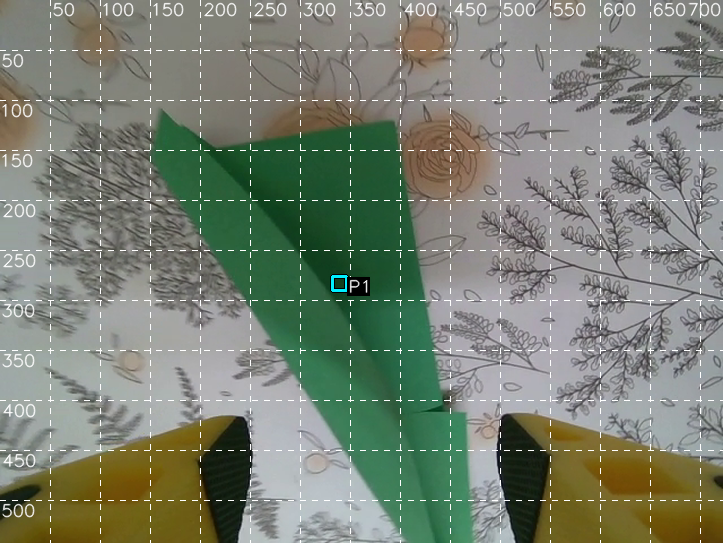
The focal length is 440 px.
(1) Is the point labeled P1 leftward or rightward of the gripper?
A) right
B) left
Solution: B
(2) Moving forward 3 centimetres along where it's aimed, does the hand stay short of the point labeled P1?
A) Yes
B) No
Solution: A
